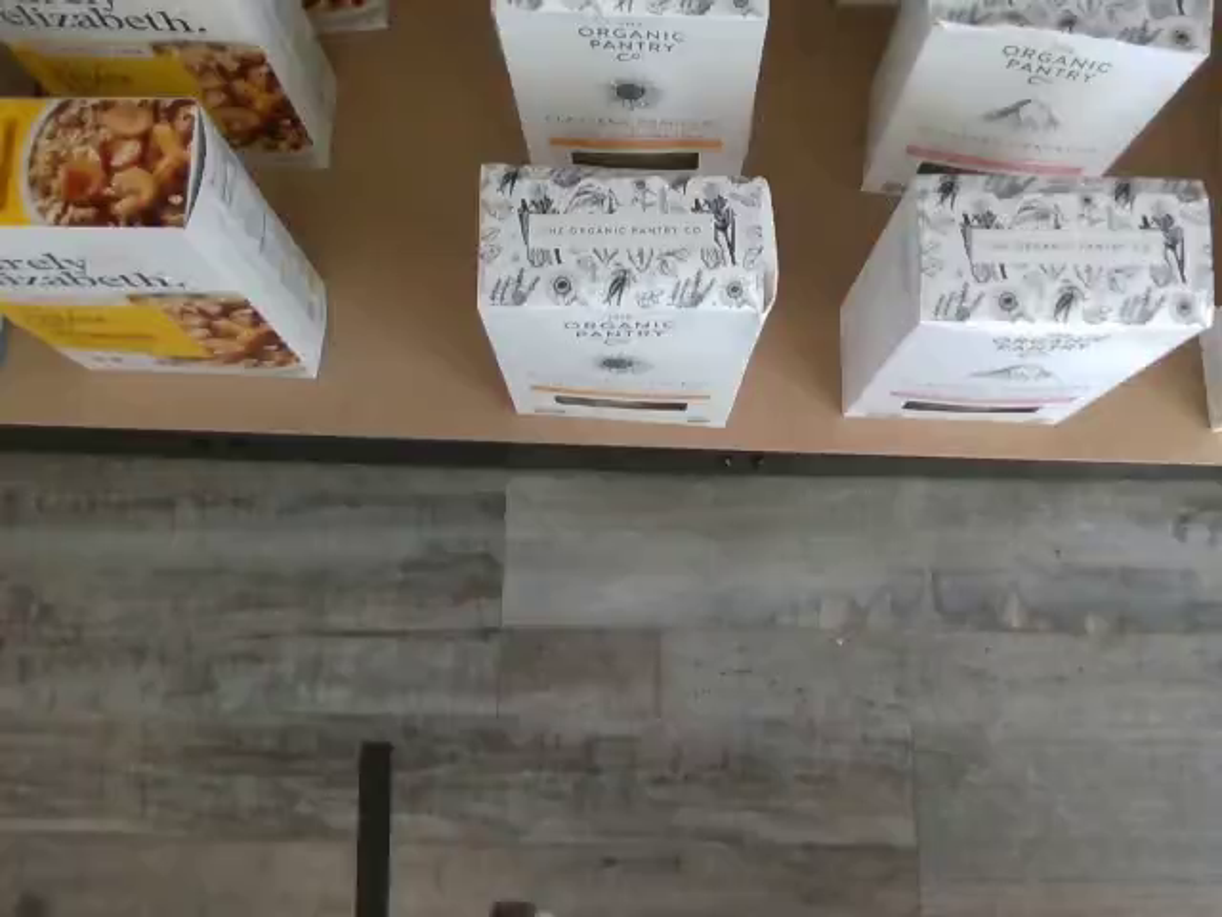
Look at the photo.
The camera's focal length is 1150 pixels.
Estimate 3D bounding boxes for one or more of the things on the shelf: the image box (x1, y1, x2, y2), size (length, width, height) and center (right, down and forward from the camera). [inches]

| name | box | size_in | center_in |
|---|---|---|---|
| white patterned box | [479, 166, 777, 426] | [4.8, 2.5, 7.6] | [0.3, -2.6, 22.2] |
| white patterned box | [842, 176, 1214, 424] | [4.8, 2.5, 7.4] | [7.3, -2.5, 22.2] |

